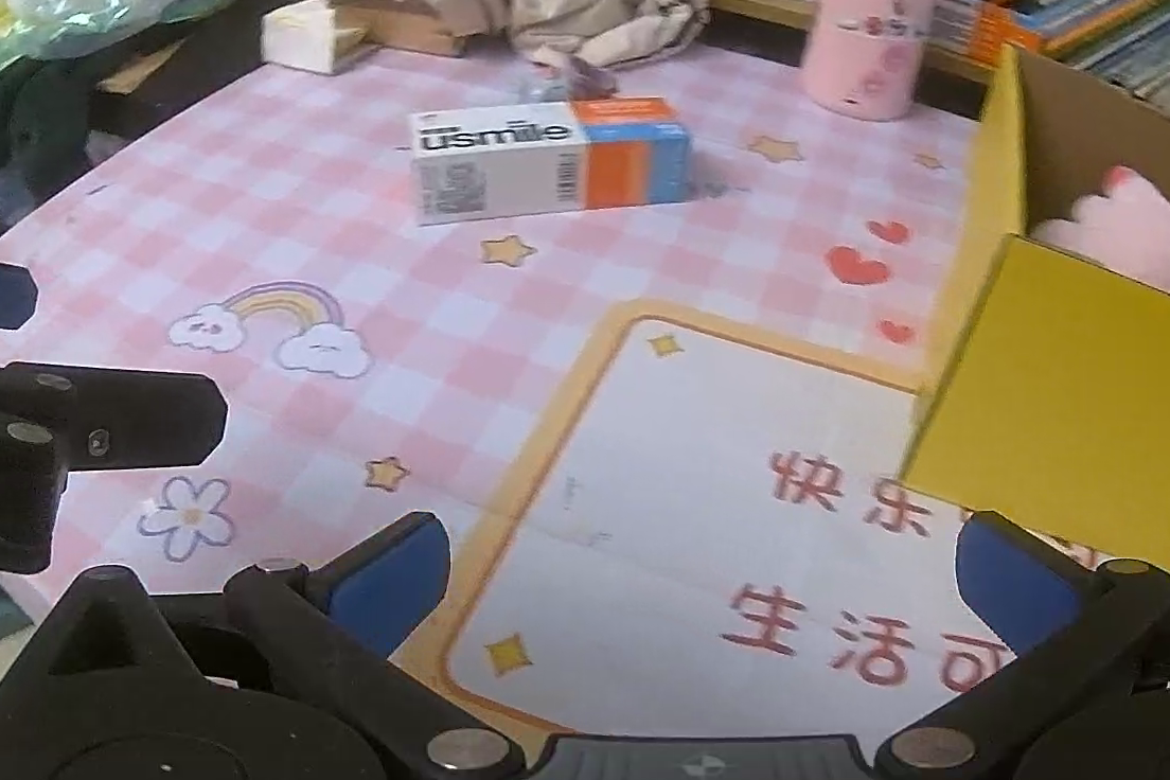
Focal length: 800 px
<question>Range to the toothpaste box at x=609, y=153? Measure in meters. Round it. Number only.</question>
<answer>0.39</answer>
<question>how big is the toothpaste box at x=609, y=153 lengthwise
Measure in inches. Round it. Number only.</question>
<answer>6</answer>
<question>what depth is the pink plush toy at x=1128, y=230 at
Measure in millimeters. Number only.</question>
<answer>329</answer>
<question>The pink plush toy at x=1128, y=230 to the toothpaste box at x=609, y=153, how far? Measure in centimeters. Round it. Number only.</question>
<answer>26</answer>
